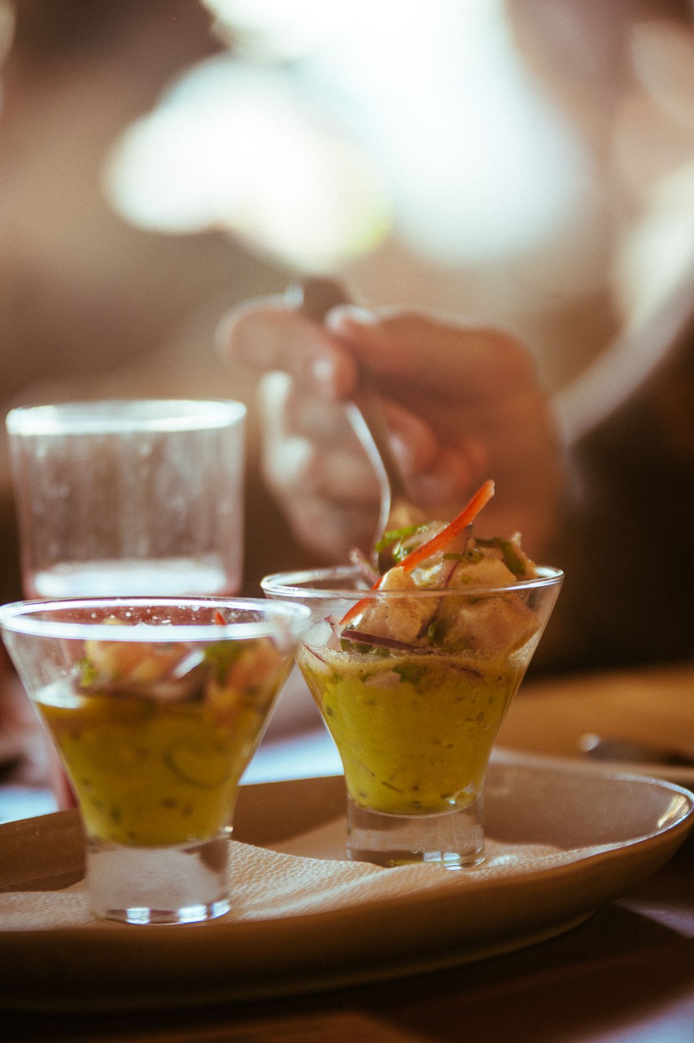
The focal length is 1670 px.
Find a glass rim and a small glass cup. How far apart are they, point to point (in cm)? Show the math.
Glass rim: at (346, 572), depth ≈ 44.7 cm
Small glass cup: at (416, 706), depth ≈ 40.9 cm
Difference across the image ≈ 3.6 cm
Depth difference = 44.7 - 40.9 = 3.8 cm
Total distance = sqrt(difference across the image^2 + depth difference^2) = sqrt(3.6^2 + 3.8^2) = 5.2 cm
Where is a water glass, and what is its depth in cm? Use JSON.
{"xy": [129, 498], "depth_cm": 53.3}
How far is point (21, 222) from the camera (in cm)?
77.3
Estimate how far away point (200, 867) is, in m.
0.37
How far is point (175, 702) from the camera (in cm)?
36.1
